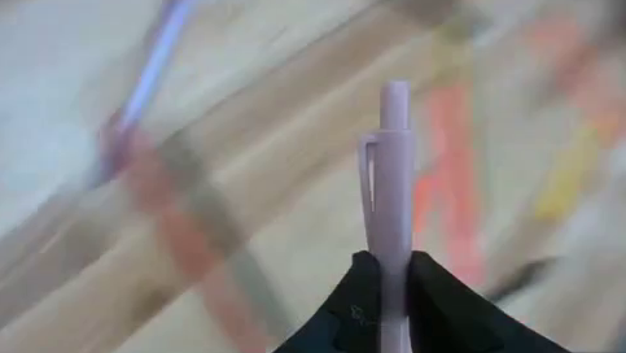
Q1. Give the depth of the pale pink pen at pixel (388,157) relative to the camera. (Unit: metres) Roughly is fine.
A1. 0.10

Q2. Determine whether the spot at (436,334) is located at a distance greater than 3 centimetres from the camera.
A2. Yes.

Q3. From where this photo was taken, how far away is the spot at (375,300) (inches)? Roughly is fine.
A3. 3

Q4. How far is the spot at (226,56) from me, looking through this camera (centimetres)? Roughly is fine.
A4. 30

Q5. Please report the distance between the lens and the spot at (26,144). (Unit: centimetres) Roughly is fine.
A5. 24

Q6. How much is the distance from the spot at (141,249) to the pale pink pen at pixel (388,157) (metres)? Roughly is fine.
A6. 0.20

